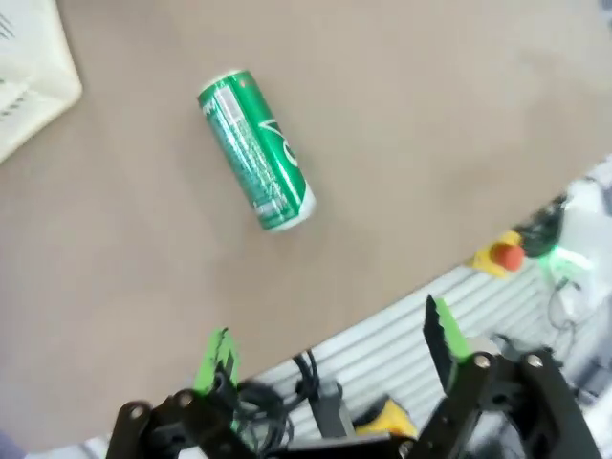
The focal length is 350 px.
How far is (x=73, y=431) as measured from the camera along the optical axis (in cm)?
32.0

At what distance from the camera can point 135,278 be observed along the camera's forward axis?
0.309 metres

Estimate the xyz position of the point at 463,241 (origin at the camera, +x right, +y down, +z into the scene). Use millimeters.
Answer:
(175, 7, 360)

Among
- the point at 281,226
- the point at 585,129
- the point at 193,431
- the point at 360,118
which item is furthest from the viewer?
the point at 585,129

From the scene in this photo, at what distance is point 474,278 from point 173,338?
0.455m

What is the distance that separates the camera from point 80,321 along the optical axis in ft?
1.000

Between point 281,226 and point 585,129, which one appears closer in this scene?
point 281,226

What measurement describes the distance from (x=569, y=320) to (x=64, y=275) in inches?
33.68

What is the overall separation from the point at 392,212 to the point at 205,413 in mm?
288

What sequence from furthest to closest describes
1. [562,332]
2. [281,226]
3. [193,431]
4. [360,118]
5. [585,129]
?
[562,332] > [585,129] > [360,118] > [281,226] > [193,431]

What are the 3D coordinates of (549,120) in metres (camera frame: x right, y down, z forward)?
(0.320, -0.150, 0.361)

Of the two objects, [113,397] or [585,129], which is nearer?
[113,397]

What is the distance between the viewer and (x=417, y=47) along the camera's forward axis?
0.320 m

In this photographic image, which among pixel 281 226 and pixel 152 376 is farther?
pixel 152 376

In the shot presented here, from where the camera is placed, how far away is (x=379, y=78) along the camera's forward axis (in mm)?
318

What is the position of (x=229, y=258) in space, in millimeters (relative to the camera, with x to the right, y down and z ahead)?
(-72, 22, 321)

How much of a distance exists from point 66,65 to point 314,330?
14.61 inches

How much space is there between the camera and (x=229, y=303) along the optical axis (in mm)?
327

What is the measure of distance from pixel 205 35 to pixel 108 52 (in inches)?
3.94

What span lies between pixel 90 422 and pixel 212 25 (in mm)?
466

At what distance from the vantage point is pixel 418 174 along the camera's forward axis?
34.0cm

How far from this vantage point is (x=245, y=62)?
296mm

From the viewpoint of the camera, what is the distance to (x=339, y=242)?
336 millimetres
